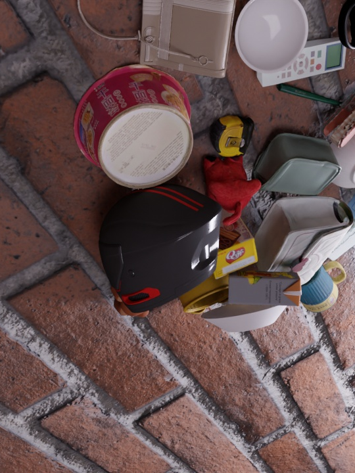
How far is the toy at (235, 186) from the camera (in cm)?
98.7
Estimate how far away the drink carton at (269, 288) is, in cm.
105.7
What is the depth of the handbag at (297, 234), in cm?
111.3
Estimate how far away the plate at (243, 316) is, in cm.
112.0
